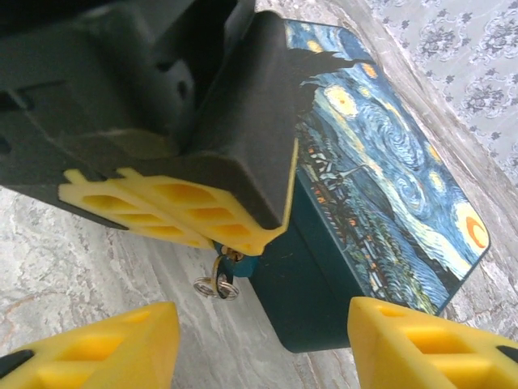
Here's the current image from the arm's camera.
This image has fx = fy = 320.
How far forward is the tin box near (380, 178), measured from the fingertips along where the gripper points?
approximately 3.1 in
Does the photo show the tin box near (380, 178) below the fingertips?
no
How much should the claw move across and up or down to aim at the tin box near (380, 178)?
right: 2.4 in, up: 0.4 in
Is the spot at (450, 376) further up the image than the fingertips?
no
